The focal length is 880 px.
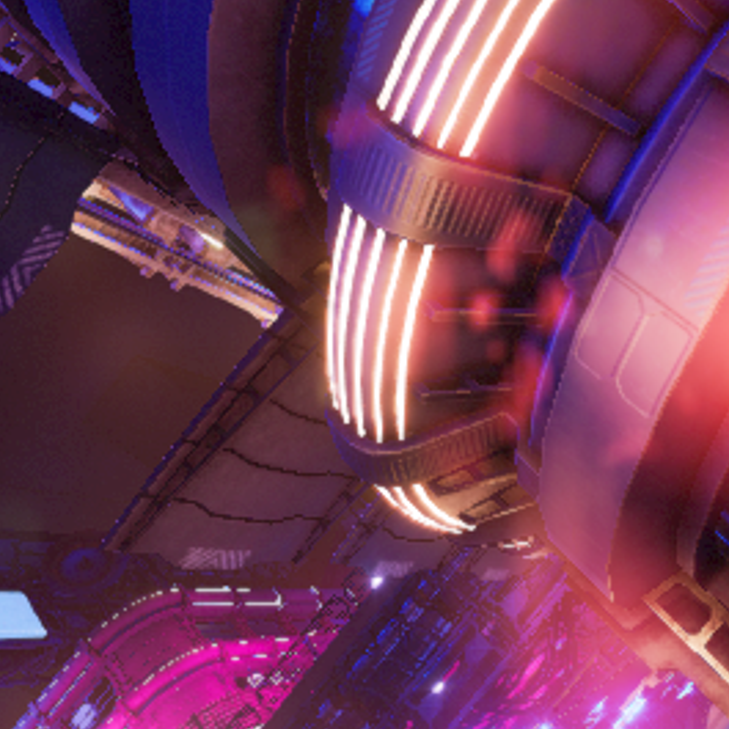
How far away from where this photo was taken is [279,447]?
12752 millimetres

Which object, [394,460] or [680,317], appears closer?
[680,317]

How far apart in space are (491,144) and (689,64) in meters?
1.26

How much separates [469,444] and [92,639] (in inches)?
2155

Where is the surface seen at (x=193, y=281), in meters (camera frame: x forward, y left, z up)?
(25.39, 4.45, 2.39)

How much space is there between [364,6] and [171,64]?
1909 mm

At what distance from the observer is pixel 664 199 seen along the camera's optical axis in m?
4.24

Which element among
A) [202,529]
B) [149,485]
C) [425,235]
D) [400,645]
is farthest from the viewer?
[400,645]

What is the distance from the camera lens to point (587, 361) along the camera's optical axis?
15.9 feet

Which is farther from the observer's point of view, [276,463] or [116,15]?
[276,463]

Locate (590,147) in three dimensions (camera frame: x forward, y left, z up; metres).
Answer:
(5.16, -1.40, 1.34)

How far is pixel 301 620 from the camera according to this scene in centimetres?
6887

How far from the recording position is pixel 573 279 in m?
5.11

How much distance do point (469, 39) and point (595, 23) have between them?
0.75 meters

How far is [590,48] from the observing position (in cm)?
478

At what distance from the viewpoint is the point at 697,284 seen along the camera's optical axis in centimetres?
417

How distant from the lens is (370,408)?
623 cm

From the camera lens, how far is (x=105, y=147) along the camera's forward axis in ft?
38.5

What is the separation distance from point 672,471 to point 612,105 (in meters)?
2.21

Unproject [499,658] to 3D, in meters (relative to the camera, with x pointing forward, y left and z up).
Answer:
(33.33, -5.30, -10.89)

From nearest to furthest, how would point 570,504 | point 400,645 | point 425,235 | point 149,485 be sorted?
point 425,235 < point 570,504 < point 149,485 < point 400,645

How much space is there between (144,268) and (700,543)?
20.6 metres

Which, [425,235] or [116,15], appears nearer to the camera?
[425,235]
